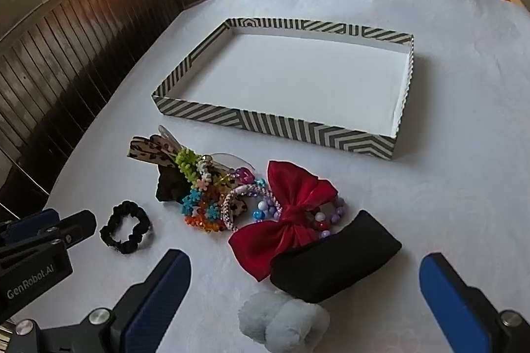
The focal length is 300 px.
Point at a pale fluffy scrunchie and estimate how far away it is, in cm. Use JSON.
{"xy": [289, 325], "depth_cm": 16.0}
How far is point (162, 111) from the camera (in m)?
0.398
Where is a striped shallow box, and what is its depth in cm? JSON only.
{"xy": [333, 137], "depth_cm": 31.8}
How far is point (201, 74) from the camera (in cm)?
44.8
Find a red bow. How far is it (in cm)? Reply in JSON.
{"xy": [300, 192], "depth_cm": 27.3}
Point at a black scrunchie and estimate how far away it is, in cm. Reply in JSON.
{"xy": [128, 207], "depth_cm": 30.4}
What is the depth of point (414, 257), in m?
0.252
